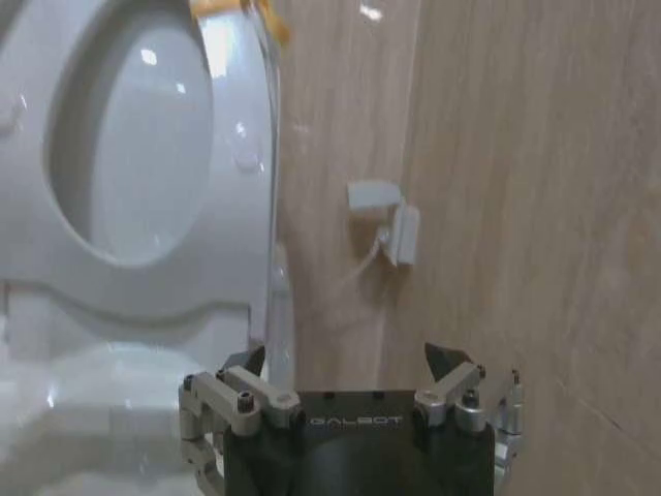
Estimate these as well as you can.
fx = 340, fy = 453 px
- Identify the one closer to the camera: the point at (612, 202) or the point at (134, 300).
- The point at (612, 202).
- For the log: distance between the point at (134, 300) and the point at (316, 323)? Report lengths in inches.
- About 15.8 in.
- Quick one: depth of the point at (291, 118)? Report lengths in inches.
- About 28.1 in.
- What depth does the camera see the point at (637, 73) at? Report lengths in inches.
- About 11.0 in.
